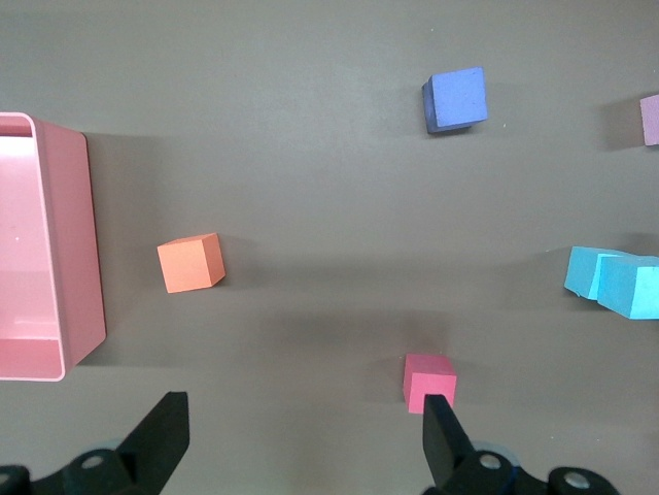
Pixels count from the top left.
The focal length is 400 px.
Is the distance from the camera to point (x=49, y=248) smaller than the distance from the camera to point (x=217, y=193)? (Y/N)
Answer: Y
Is the distance from the camera to point (x=51, y=231) smaller than the distance from the camera to point (x=211, y=321)? (Y/N)
Answer: Y
depth of point (x=171, y=157)
Answer: 0.542 m
From the viewpoint of this shot, is point (x=25, y=78) under 0.2 m away? (Y/N)
Answer: N
